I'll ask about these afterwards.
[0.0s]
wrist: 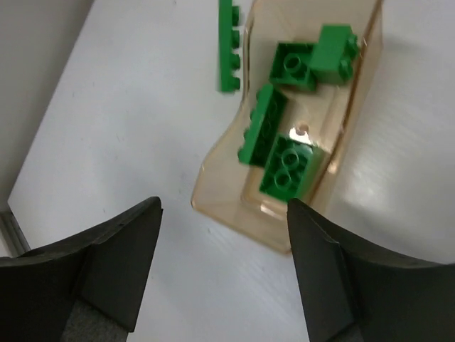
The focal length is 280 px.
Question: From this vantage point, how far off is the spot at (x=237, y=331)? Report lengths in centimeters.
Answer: 24.2

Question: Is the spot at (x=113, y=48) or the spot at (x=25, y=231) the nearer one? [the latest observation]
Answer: spot at (x=113, y=48)

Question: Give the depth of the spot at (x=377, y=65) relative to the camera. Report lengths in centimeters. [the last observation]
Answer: 20.1

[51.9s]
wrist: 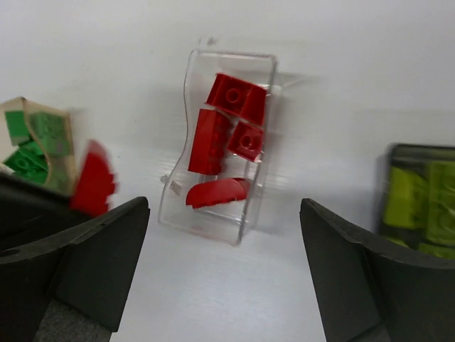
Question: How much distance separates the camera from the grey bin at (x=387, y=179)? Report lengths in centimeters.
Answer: 23.2

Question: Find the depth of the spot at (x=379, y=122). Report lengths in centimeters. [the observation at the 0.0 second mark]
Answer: 19.9

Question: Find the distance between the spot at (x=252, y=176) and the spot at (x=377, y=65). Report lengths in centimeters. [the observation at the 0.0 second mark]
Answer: 12.8

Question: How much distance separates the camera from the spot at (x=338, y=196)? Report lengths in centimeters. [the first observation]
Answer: 20.9

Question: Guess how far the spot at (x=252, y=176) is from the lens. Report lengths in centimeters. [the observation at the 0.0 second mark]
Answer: 24.5

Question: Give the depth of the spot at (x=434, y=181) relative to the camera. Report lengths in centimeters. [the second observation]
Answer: 22.2

